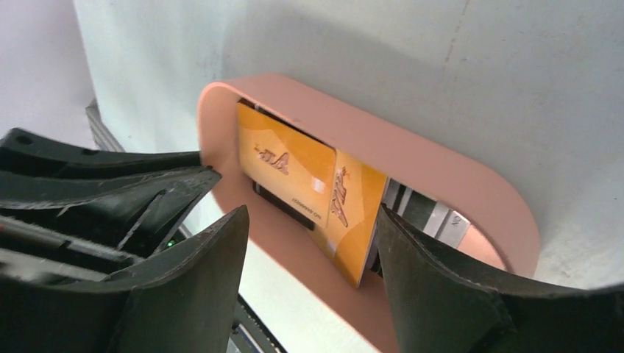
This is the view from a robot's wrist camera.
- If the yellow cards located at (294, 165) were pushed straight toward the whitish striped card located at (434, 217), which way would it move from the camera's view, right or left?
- Right
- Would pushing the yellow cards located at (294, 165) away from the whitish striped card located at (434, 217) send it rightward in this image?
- No
